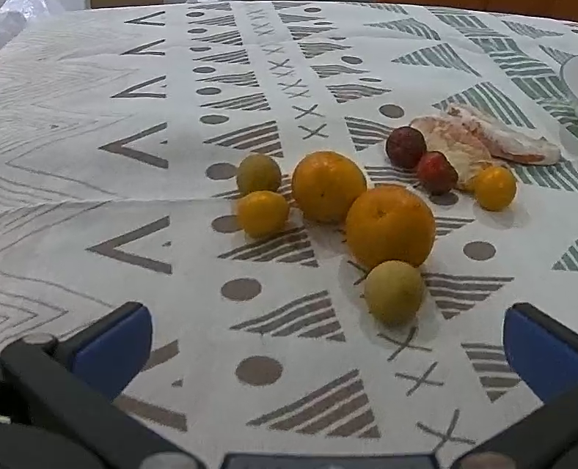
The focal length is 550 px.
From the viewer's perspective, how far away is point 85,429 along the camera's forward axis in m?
0.07

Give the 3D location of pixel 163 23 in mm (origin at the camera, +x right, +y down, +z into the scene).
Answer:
(-131, -212, 516)

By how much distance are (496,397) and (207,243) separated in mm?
158

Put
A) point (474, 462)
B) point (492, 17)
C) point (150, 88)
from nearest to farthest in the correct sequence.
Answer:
1. point (474, 462)
2. point (150, 88)
3. point (492, 17)

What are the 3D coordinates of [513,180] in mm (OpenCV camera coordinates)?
(131, -30, 300)

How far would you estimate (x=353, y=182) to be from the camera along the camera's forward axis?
280 millimetres

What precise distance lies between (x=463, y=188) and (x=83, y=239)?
22.0 centimetres

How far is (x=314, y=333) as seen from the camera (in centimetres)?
23.6

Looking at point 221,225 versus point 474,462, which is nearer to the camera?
point 474,462

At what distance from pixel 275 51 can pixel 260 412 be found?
1.121 feet

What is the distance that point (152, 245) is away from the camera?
0.28 m

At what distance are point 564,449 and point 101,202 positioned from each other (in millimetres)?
274

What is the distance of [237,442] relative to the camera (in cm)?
19.4

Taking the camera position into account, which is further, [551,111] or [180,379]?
[551,111]

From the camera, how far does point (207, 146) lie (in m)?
0.34

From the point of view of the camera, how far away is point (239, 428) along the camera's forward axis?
0.20m

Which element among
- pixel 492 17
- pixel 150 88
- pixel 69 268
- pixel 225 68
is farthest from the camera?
pixel 492 17

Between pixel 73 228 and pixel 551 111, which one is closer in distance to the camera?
pixel 73 228

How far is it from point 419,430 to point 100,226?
19.0 cm

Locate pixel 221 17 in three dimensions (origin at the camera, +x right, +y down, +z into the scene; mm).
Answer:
(-72, -221, 528)

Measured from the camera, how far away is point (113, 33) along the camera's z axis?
491mm

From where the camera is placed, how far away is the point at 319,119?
36.2 centimetres

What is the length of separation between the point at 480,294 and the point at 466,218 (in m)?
0.06
